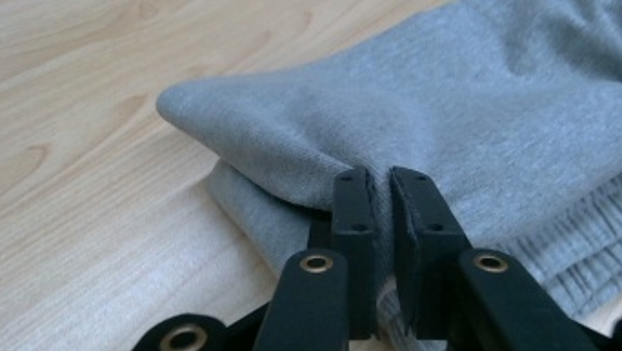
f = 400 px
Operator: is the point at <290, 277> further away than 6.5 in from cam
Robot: no
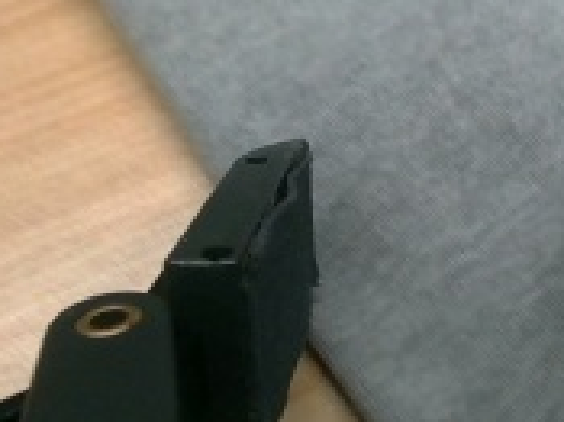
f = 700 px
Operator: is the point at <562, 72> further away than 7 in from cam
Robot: no
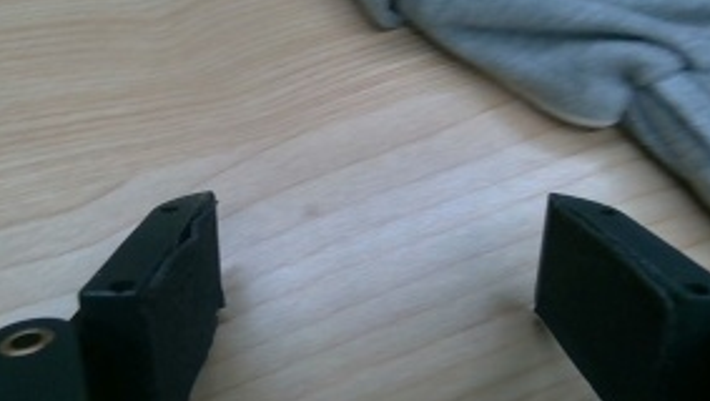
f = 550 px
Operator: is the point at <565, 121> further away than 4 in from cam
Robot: yes
